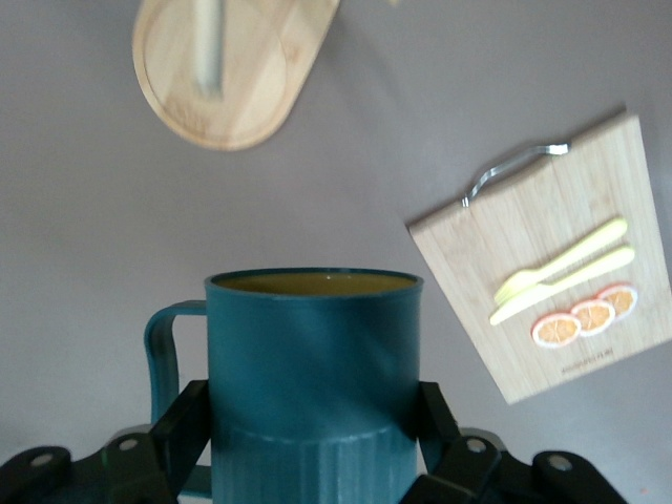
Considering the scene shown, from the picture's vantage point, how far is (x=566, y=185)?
0.412 m

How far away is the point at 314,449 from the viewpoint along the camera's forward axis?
0.380ft

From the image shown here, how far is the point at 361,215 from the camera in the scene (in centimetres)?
43.5

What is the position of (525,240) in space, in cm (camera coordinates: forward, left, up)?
(44.2, -20.3, 1.7)

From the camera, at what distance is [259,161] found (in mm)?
398

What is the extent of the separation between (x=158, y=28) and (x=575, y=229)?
0.447 meters

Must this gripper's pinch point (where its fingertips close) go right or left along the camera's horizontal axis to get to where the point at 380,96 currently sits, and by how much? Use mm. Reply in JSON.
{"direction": "right", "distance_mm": 48}

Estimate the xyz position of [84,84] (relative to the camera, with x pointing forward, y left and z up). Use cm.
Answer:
(35.5, 22.4, 15.1)

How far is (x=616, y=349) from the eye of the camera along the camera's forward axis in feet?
1.762

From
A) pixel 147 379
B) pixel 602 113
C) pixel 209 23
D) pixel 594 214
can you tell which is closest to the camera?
pixel 209 23

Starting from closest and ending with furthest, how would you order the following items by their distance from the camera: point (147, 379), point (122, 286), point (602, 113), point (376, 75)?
point (376, 75) → point (602, 113) → point (122, 286) → point (147, 379)

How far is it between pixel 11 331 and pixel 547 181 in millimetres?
632

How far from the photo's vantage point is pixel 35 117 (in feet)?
1.201

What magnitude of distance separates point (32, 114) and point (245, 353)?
0.383 m

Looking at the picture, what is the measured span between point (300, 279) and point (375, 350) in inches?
2.73

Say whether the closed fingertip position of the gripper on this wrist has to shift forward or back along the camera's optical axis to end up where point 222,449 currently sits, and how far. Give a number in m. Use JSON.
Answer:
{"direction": "back", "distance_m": 0.034}

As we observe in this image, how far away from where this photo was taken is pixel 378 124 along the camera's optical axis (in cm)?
38.7

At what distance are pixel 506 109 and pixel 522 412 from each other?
459 millimetres

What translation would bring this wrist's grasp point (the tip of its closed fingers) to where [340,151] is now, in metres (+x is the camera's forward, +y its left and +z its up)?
(0.234, -0.012, 0.165)

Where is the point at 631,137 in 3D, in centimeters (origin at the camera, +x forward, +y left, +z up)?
(39.0, -28.3, 11.6)

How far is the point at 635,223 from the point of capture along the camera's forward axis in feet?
1.437

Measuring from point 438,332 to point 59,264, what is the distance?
452 millimetres

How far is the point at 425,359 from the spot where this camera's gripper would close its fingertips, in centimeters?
41.2

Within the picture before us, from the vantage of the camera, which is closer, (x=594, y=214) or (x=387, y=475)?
(x=387, y=475)

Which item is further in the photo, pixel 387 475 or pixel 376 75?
pixel 376 75

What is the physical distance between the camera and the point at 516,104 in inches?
15.14
